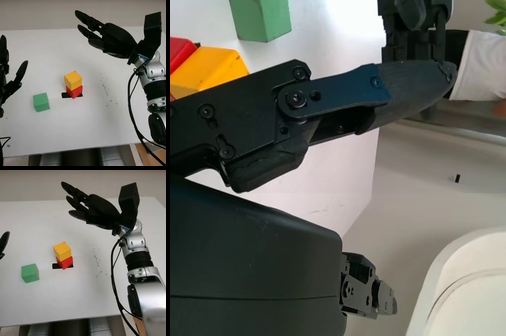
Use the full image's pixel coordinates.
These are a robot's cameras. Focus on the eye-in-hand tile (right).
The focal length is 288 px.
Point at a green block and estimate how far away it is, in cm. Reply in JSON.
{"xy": [260, 14], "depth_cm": 31.1}
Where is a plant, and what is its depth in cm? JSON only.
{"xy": [496, 3], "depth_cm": 185.5}
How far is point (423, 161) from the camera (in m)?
1.628
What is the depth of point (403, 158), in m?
1.664
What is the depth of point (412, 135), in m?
1.831
